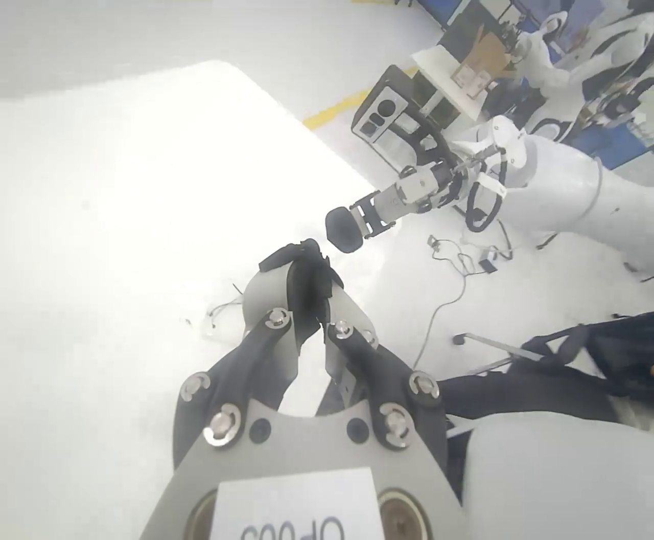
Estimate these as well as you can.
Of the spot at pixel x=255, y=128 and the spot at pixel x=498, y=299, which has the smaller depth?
the spot at pixel x=255, y=128
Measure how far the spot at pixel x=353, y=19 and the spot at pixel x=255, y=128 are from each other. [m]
around 4.16 m
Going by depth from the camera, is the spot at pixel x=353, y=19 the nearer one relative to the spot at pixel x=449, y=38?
no
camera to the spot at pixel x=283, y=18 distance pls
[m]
around 2.28 m
